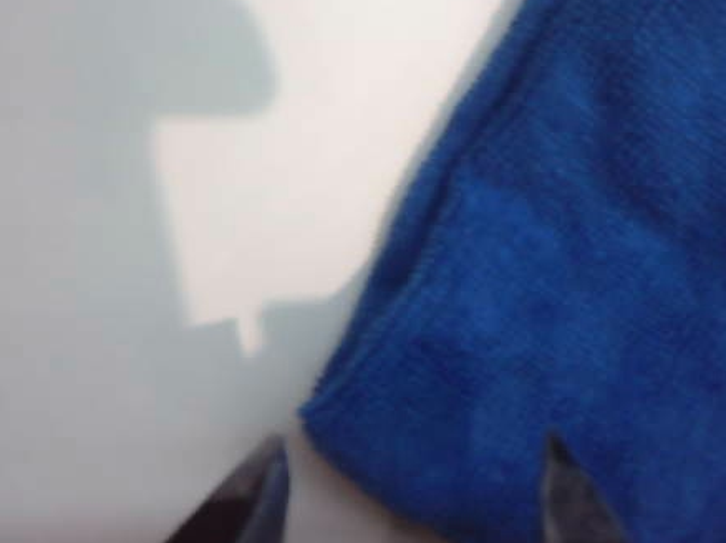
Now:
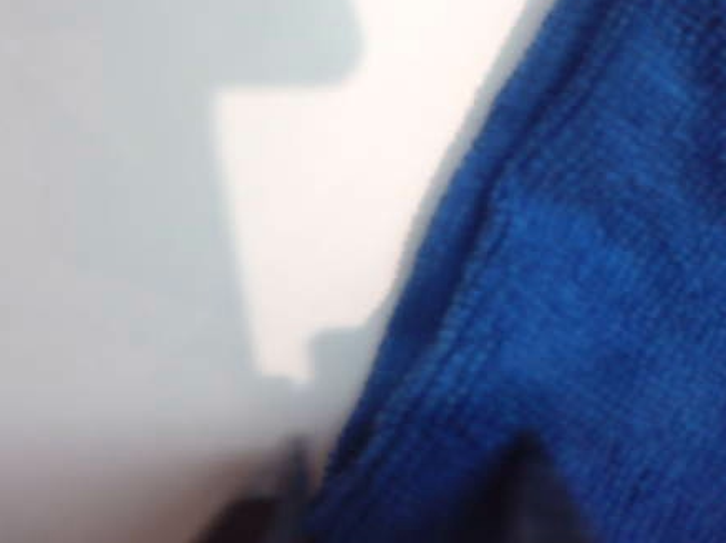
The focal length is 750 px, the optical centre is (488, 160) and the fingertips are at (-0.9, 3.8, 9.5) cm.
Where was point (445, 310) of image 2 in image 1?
[414, 260]
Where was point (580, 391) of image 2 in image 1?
[516, 328]
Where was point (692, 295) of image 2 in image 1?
[597, 262]
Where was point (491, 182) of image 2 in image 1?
[450, 170]
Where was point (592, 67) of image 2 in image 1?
[524, 87]
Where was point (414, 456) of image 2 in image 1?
[390, 363]
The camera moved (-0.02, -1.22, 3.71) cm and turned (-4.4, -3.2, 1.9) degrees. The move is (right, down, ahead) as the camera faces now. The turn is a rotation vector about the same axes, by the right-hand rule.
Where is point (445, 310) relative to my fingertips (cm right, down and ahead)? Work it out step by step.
Match in image 1: (414, 260)
Lens distortion: small
With the camera's turn undone = (414, 260) rotated by (4.4, 3.2, -1.9) degrees = (459, 203)
Disparity in y = 203 - 310 = -107 px
Pixels from centre = 203 - 160 = 43 px
Depth = (focal length · move down - pixels from centre · move ahead) / disparity = (750 · (-1.22) - 43 · 3.71) / (-107) = (-915 - 159.53) / (-107) = -1074.53 / (-107) = 10.0 cm
Right of the camera = (x - centre x) · depth / focal length = (445 - 488) · 10.0 / 750 = -0.6 cm
Down from the camera = (y - centre y) · depth / focal length = (310 - 160) · 10.0 / 750 = 2.0 cm
From the fingertips = (right, down, depth) - fingertips = (-0.6, 2.0, 10.0) - (-0.9, 3.8, 9.5) = (0.3, -1.8, 0.5) cm
Between the fingers? maybe
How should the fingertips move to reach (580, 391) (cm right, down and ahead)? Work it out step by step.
Match in image 1: (516, 328)
Lens distortion: small
With the camera's turn undone = (516, 328) rotated by (4.4, 3.2, -1.9) degrees = (562, 267)
Disparity in y = 267 - 391 = -124 px
Pixels from centre = 267 - 160 = 107 px
Depth = (focal length · move down - pixels from centre · move ahead) / disparity = (750 · (-1.22) - 107 · 3.71) / (-124) = (-915 - 396.97) / (-124) = -1311.97 / (-124) = 10.6 cm
Right of the camera = (x - centre x) · depth / focal length = (580 - 488) · 10.6 / 750 = 1.3 cm
Down from the camera = (y - centre y) · depth / focal length = (391 - 160) · 10.6 / 750 = 3.3 cm
From the fingertips = (right, down, depth) - fingertips = (1.3, 3.3, 10.6) - (-0.9, 3.8, 9.5) = (2.2, -0.5, 1.1) cm
Between the fingers? maybe
